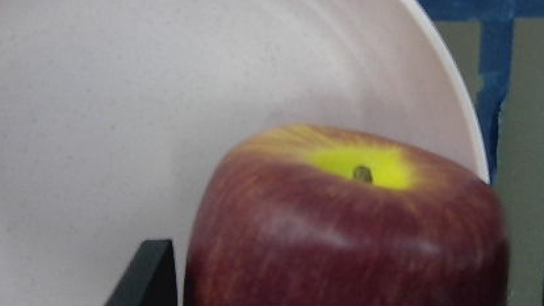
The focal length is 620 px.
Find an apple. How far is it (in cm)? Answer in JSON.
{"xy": [346, 284], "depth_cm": 11.3}
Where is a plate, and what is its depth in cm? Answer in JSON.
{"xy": [109, 8], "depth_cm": 16.5}
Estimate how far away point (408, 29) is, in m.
0.151
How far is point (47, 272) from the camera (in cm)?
18.1
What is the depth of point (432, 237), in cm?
11.6
